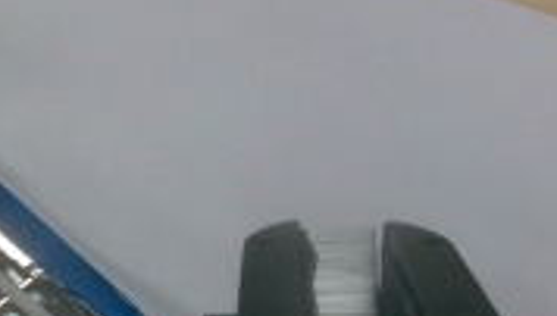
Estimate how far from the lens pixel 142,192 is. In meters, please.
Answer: 0.246 m
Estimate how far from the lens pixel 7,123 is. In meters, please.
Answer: 0.278 m
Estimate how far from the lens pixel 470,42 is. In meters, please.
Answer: 0.289 m
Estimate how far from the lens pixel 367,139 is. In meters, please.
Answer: 0.255 m
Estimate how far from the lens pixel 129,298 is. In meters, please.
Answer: 0.203 m
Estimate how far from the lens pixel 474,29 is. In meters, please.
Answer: 0.295 m
